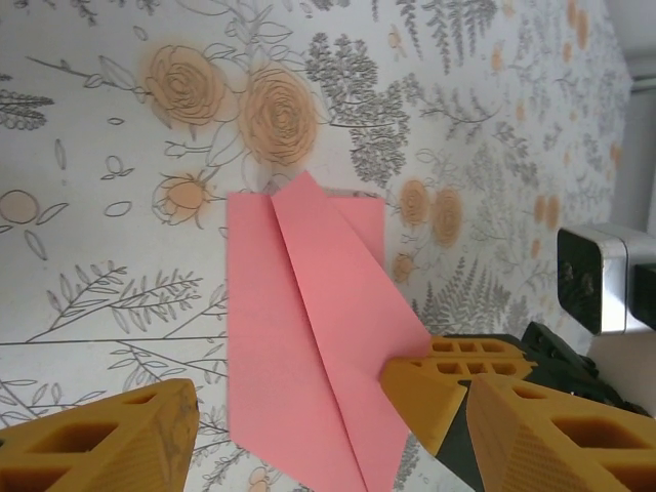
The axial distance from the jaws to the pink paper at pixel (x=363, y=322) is 0.084m.
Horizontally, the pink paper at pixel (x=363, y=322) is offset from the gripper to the right.
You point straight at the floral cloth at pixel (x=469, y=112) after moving 0.097m right and 0.036m up.
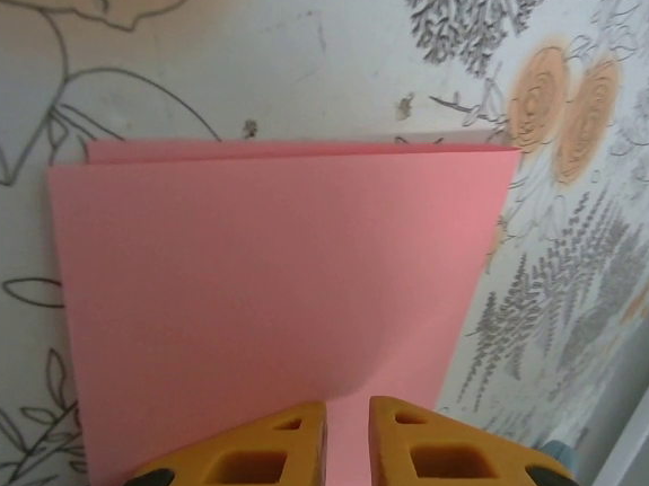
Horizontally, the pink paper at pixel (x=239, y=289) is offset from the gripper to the left.
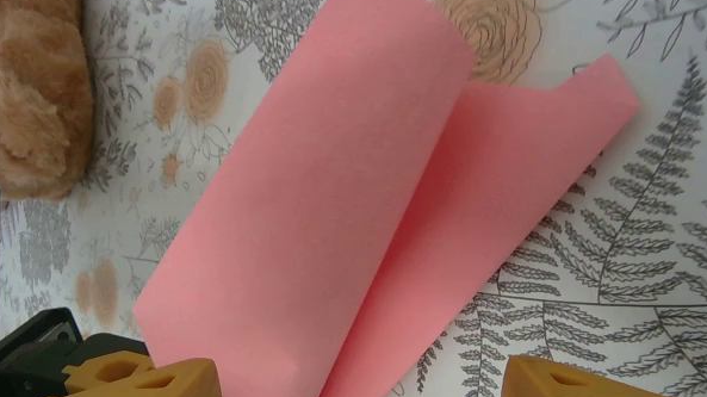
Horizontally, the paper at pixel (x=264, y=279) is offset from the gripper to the left.
